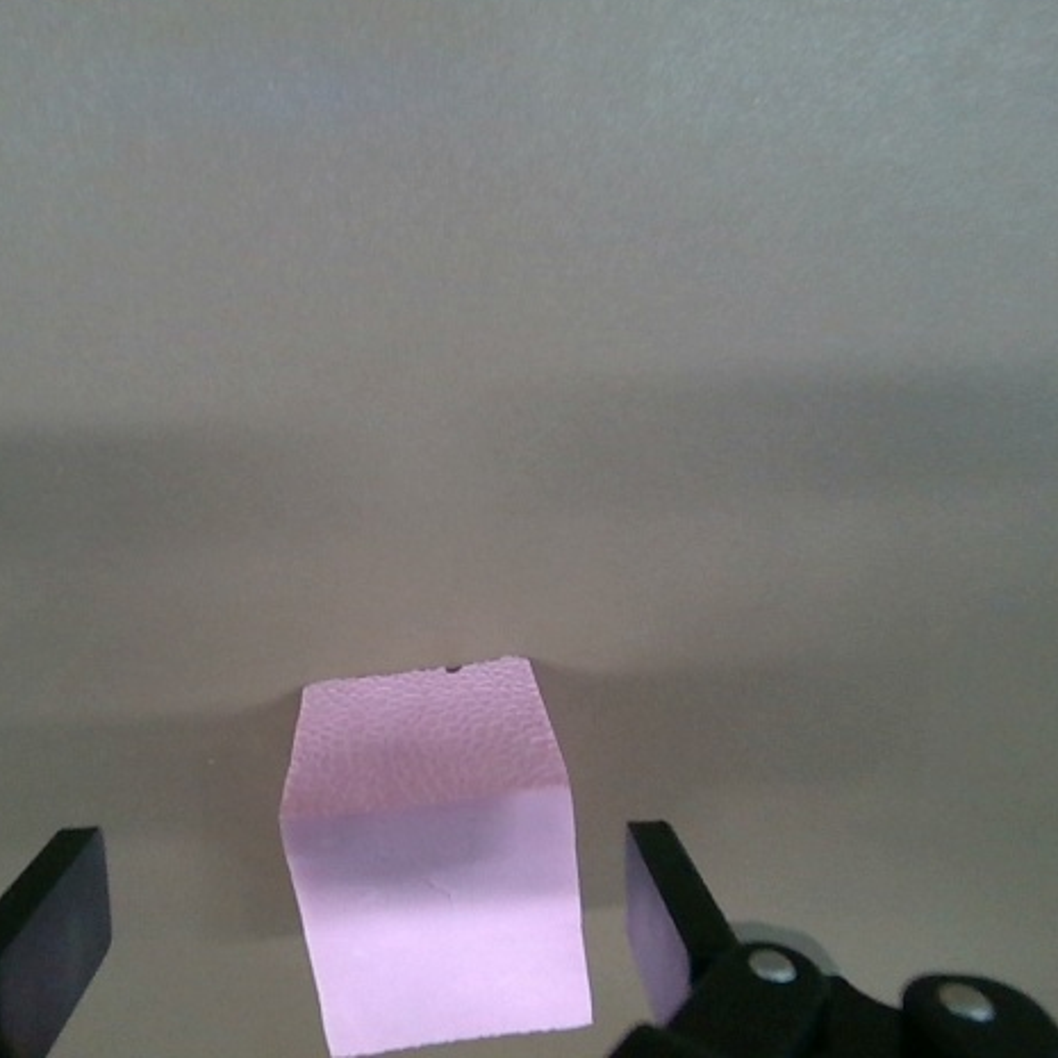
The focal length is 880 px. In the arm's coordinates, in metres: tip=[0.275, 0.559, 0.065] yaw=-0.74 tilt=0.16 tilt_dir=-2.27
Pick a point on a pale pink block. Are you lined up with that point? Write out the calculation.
Pale pink block: pixel (433, 865)
Where the gripper would land: (373, 763)
Error right in the image ≈ 0.012 m
Error up in the image ≈ -0.016 m
Image right, in the arm's axes = (cos(yaw), sin(yaw)) = (cos(-0.74), sin(-0.74)) = (0.738, -0.674)
Image up, in the arm's axes = (-sin(yaw), cos(yaw)) = (0.674, 0.738)
Move = error right × image right + error up × image up = 0.012 × (0.738, -0.674) + (-0.016) × (0.674, 0.738) = (-0.002, -0.020) m
Target = tip + move = (0.275, 0.559) + (-0.002, -0.020) = (0.273, 0.539) m
Distance to move = √((-0.002)² + (-0.020)²) = 0.02010 m
Lined up (within 0.02 m)? 0.02010 ≥ 0.02, so no
